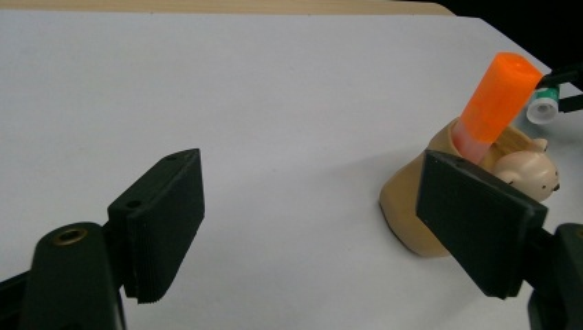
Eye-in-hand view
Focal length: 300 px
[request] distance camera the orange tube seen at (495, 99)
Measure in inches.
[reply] 5.7 in, roughly.
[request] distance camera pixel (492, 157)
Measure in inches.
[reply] 8.5 in, roughly.
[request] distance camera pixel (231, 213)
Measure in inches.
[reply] 7.9 in, roughly.
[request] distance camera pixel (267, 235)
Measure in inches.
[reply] 7.7 in, roughly.
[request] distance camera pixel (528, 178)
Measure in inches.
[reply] 5.5 in, roughly.
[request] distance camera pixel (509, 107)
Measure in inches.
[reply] 5.6 in, roughly.
